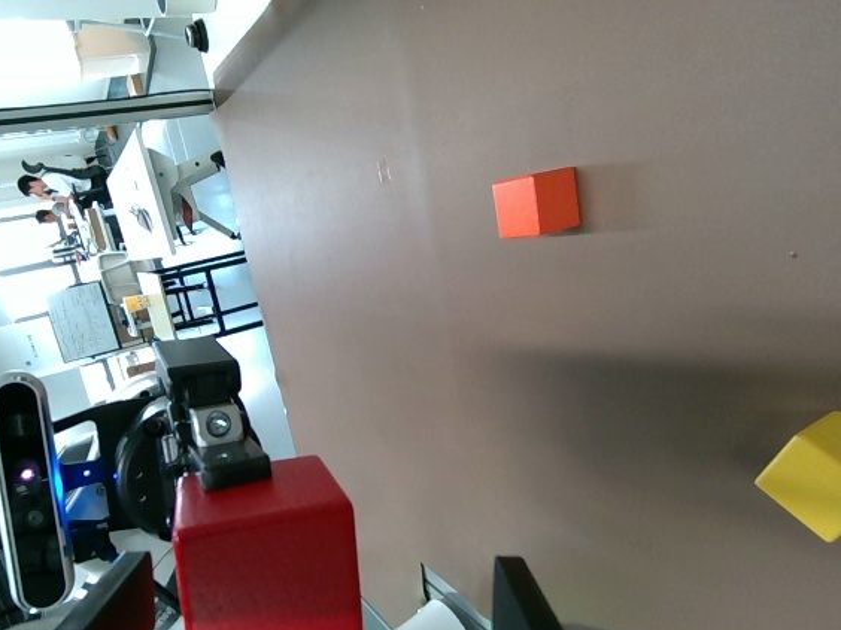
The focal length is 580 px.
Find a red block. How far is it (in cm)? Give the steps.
Position in the image: (266, 550)
Edges: (179, 585), (357, 562)
Span in pixels = sqrt((357 - 179)**2 + (585 - 562)**2) = 179 px
Physical span ~ 6.8 cm
Depth = focal length * physical span / span in pixels = 580 * 6.8 / 179 = 22.0 cm
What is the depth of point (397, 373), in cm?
88.2
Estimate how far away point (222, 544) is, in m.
0.22
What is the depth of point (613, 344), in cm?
50.3
